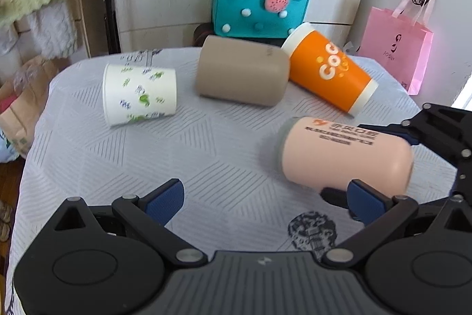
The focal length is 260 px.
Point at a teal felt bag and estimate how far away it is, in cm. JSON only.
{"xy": [255, 3], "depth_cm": 70.7}
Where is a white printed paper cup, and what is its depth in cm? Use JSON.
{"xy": [136, 92], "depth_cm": 24.0}
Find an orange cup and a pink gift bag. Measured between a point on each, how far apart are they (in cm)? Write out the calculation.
Orange cup: pixel (319, 66), depth ≈ 33.2 cm
Pink gift bag: pixel (396, 40), depth ≈ 85.7 cm
Gap in the image plane ≈ 49.6 cm
Depth gap = 85.7 - 33.2 = 52.5 cm
Straight-line distance = √(gap in the image plane² + depth gap²) = √(49.6² + 52.5²) = 72.2 cm
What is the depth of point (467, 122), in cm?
15.8
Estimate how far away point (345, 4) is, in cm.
106.9
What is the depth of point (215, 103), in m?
0.32
